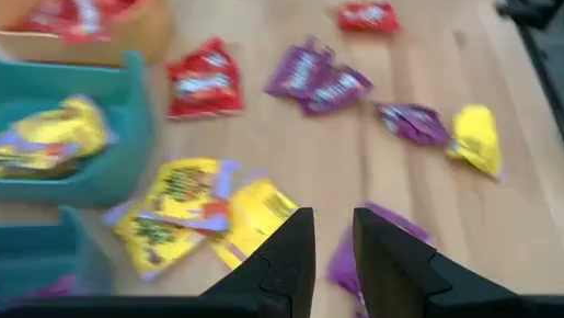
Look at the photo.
Prompt: Which would the camera see as farther away: the point at (511, 230) or the point at (220, 82)? Format: JSON
Response: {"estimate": "point at (220, 82)"}

Prompt: Find the distance between the point at (399, 183) and the camera. (in cm) Format: JSON
Response: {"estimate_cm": 35.2}

Prompt: How far from the point at (511, 230) is the point at (220, 82)? (in cm) Format: JSON
Response: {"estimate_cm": 33.4}

